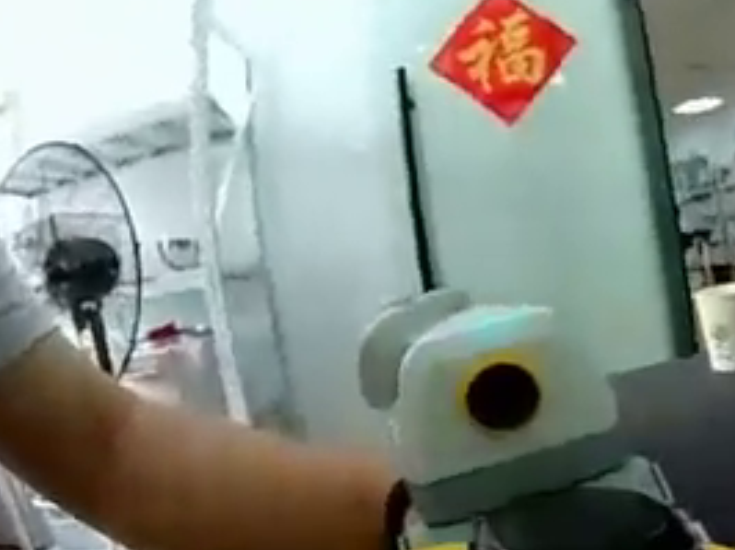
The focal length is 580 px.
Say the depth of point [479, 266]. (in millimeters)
about 1148 mm
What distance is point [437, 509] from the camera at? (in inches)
about 6.3 in
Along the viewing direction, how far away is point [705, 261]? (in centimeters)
about 100.2 cm
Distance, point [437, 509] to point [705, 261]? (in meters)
about 1.060 m
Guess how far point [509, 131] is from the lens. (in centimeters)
about 114.4 cm
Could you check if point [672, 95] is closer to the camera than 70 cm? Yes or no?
no
